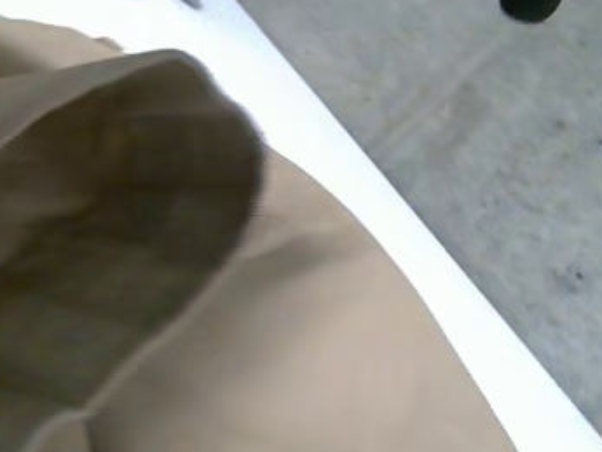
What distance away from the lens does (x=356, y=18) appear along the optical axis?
716 millimetres

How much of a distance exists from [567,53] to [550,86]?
0.101 ft

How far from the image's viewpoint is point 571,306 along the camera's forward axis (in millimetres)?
641

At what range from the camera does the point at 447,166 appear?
684 millimetres

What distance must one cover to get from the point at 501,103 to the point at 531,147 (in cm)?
4.8

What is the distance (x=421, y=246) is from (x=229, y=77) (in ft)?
0.77

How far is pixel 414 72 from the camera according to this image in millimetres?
694

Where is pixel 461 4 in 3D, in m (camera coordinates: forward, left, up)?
(0.668, -0.150, 0.210)

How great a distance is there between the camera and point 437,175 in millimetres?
691

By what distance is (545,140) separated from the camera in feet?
2.11

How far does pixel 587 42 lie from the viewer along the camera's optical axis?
0.62 meters

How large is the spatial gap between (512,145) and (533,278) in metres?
0.12

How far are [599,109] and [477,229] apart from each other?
147 mm

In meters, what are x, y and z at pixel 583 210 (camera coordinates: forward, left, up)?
(0.630, -0.243, 0.014)

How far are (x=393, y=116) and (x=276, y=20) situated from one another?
17.4 cm

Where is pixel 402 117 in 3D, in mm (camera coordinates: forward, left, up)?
(703, -99, 108)

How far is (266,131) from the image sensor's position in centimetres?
57.7

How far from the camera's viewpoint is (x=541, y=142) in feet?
2.11
